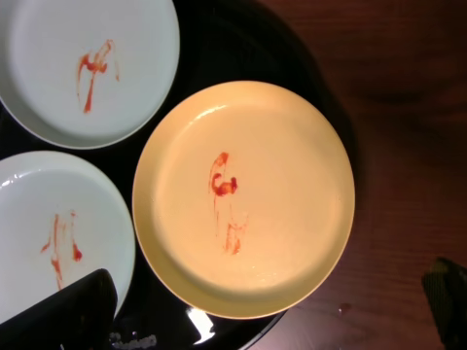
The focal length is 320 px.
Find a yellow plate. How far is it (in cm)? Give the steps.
Pixel: (243, 192)
Edge pixels: (243, 82), (243, 318)
Size in the image = 318 - 82 = 236 px
Real size ≈ 18.4 cm
Distance from the camera = focal length · real size / size in the image = 320 · 18.4 / 236 = 24.9 cm
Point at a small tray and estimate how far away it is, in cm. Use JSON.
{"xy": [239, 45], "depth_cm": 28.4}
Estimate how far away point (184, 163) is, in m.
0.275
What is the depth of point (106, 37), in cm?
28.8
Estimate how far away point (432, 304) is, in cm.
9.3
